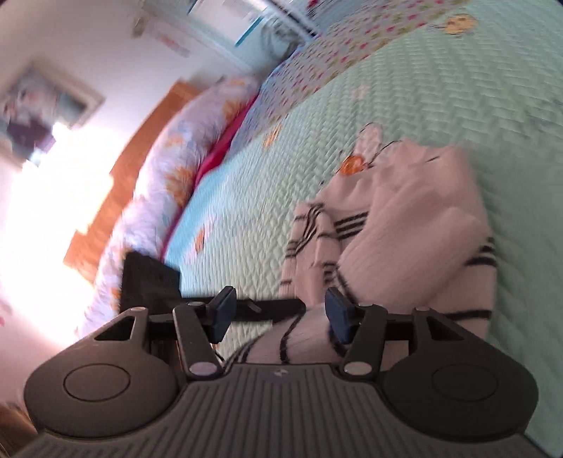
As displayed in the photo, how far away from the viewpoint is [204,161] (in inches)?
44.32

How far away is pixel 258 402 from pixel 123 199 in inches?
57.54

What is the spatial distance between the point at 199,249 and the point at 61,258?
107.3 centimetres

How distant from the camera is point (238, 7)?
1.51m

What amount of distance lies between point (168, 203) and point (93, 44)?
1.62m

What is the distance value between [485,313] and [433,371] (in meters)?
0.09

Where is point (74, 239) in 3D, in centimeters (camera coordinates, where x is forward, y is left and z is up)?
(104.3, 107.7, -6.0)

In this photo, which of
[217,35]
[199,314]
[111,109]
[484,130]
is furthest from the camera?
[217,35]

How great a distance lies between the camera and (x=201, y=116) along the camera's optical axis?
3.659 ft

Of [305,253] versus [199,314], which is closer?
[199,314]

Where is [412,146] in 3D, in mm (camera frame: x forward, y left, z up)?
(236, -134, 84)

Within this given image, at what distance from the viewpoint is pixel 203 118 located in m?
1.12

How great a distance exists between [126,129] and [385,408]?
71.74 inches

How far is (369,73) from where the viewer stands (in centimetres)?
40.9

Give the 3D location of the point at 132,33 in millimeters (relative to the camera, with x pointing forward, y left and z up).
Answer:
(1405, 1211, 1570)

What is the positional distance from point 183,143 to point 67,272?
965mm

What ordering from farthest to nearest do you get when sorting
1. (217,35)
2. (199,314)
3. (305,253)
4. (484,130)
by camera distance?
(217,35) > (305,253) > (484,130) > (199,314)

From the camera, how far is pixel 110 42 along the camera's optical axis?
1.29 m

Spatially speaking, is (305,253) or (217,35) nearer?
(305,253)

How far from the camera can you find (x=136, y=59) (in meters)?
1.43

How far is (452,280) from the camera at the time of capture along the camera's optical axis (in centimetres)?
11.9

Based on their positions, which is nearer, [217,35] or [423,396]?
[423,396]

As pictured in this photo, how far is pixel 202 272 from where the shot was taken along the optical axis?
0.56 metres
